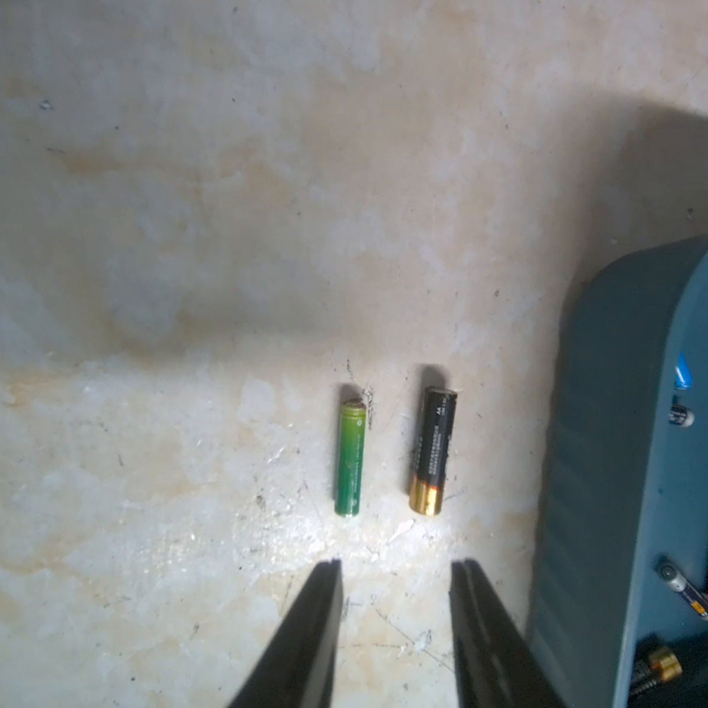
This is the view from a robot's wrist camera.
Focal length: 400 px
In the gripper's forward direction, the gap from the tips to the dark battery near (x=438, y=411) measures 7.0 cm.
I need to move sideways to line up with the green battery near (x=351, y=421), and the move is 2.1 cm to the left.
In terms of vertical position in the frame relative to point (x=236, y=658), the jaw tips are further up.
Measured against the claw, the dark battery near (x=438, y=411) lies right.
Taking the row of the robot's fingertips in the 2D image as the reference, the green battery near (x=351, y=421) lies above it.
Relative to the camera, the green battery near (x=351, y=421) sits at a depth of 15.4 cm.
